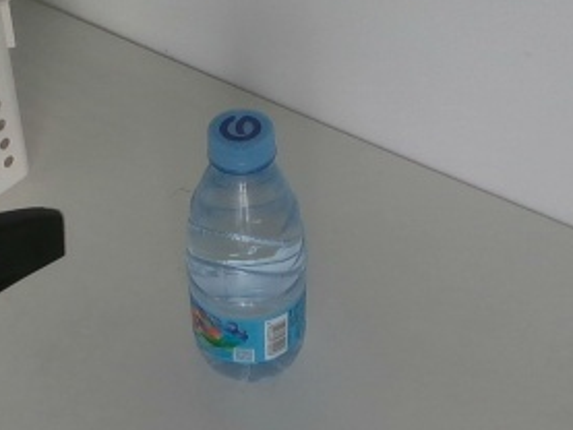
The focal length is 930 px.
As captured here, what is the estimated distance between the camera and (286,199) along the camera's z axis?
0.474 m

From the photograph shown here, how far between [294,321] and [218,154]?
0.120m

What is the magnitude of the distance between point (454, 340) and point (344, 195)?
0.141 metres

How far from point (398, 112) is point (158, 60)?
0.725 ft

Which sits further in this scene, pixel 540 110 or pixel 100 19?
pixel 100 19

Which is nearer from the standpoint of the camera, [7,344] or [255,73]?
[7,344]

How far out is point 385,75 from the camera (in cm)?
64.9

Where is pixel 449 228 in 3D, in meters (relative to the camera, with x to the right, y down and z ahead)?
(0.108, 0.009, 0.636)

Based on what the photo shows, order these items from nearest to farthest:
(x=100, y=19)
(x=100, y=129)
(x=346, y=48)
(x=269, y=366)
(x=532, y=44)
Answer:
1. (x=269, y=366)
2. (x=532, y=44)
3. (x=346, y=48)
4. (x=100, y=129)
5. (x=100, y=19)

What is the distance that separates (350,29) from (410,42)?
0.045 meters

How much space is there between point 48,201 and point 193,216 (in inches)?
8.40

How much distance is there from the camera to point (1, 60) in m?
0.585

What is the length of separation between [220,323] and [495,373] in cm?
16.6

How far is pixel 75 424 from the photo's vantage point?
1.713 ft

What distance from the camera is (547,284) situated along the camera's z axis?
600mm

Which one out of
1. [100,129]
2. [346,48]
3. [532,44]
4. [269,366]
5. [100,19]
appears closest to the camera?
[269,366]

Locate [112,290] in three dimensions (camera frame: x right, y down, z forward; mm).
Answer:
(-112, 49, 596)

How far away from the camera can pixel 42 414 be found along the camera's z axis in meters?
0.527

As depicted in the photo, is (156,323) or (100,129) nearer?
(156,323)

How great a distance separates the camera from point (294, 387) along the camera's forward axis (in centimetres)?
54.3

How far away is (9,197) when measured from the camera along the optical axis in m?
0.656

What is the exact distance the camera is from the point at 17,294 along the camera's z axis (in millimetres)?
593

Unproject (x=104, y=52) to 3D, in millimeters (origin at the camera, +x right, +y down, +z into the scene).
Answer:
(-152, -136, 782)
